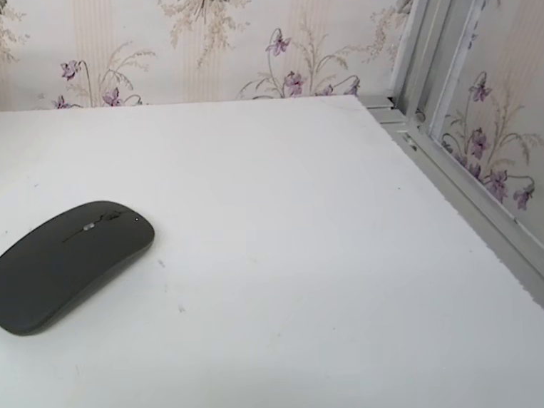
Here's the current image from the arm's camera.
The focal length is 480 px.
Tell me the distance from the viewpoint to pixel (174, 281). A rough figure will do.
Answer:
0.29 metres
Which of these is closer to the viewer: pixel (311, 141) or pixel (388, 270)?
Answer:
pixel (388, 270)
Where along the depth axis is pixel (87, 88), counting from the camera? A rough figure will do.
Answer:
0.46 metres
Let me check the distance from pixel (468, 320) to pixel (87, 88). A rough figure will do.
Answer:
0.36 metres
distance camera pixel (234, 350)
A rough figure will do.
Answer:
0.26 metres
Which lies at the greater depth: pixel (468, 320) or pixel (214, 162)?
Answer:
pixel (214, 162)
